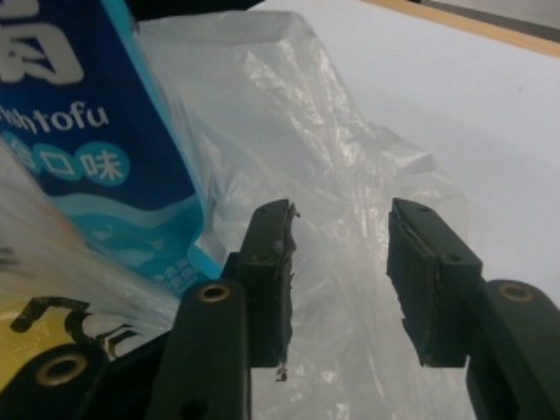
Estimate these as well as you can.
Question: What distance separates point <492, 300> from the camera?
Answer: Roughly 2.5 inches.

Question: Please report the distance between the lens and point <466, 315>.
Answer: Roughly 2.8 inches.

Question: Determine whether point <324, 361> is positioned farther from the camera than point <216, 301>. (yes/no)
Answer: Yes.

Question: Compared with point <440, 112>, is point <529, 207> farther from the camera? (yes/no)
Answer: No.

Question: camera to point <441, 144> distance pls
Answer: Roughly 9.5 inches.

